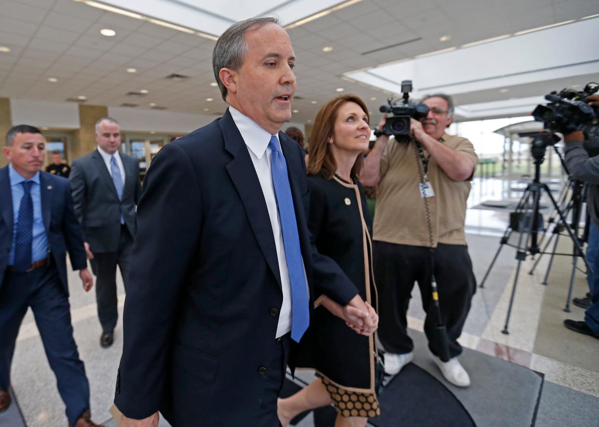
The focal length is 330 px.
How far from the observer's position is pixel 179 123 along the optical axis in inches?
572

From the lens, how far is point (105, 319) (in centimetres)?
257

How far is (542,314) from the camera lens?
4.94 ft

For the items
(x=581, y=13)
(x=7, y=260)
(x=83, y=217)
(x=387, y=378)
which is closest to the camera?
(x=581, y=13)

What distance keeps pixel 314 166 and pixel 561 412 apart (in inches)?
44.5

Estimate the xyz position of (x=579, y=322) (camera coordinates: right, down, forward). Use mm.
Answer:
(829, 321, 969)

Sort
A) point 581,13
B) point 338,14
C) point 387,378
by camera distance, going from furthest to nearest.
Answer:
point 338,14 → point 387,378 → point 581,13

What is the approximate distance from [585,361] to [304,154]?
3.53 feet

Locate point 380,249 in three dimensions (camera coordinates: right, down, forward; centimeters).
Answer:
(50, 22, 201)

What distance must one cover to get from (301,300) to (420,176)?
1196mm

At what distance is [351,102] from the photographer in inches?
57.2

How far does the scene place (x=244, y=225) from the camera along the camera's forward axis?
2.77 ft

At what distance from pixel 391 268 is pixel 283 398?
100cm

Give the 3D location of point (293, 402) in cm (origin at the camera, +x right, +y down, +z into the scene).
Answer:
(-3, 91, 157)

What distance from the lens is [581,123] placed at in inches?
32.6

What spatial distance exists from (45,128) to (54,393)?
41.6 ft

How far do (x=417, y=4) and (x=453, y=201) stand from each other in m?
4.40

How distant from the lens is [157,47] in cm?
636

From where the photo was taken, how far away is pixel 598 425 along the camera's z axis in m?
0.84

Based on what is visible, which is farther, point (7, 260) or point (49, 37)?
point (49, 37)

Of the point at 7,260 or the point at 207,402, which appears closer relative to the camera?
the point at 207,402

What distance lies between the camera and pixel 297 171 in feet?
3.70

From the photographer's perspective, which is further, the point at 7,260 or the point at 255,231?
the point at 7,260
